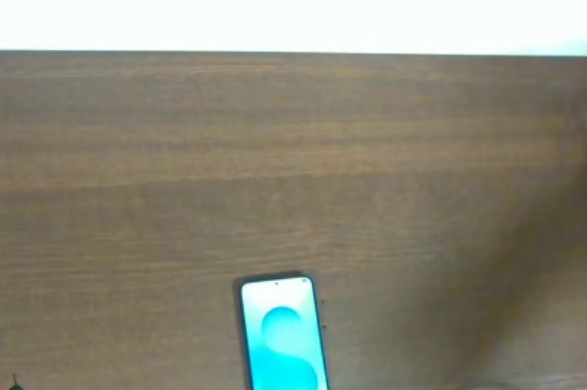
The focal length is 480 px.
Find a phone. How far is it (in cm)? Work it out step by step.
Position in the image: (277, 299)
Edges: (248, 365), (323, 354)
Span in the image = sqrt((323 - 248)**2 + (365 - 354)**2) = 76 px
True span ~ 7.5 cm
Depth = focal length * true span / span in the image = 480 * 7.5 / 76 = 47.4 cm
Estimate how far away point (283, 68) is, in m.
0.54
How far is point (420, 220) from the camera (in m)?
0.54
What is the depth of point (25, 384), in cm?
42.8
